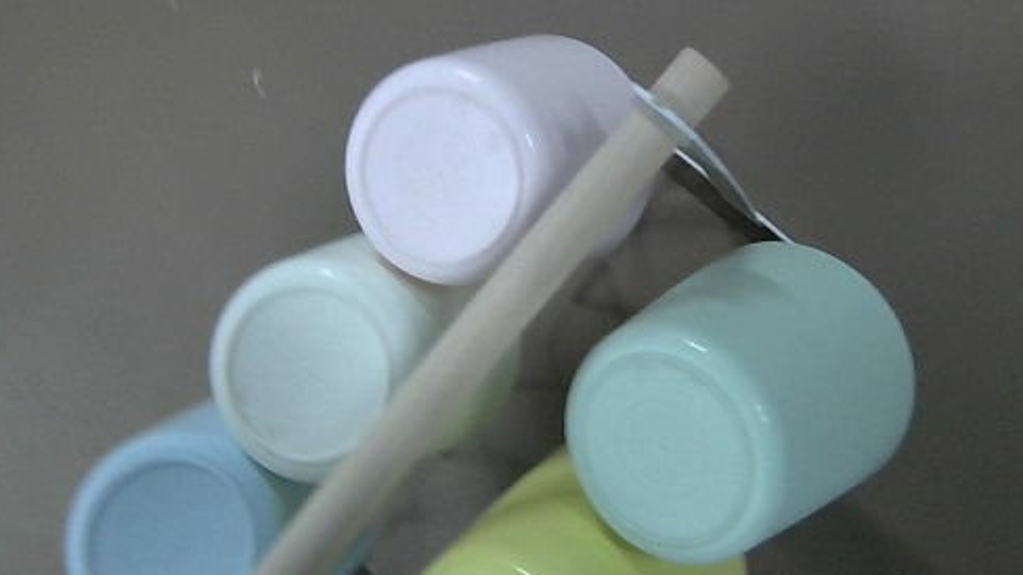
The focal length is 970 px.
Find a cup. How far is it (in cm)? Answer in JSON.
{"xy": [753, 395], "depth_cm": 21.3}
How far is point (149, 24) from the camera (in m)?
0.469
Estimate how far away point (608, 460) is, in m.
0.229
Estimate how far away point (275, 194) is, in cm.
43.9
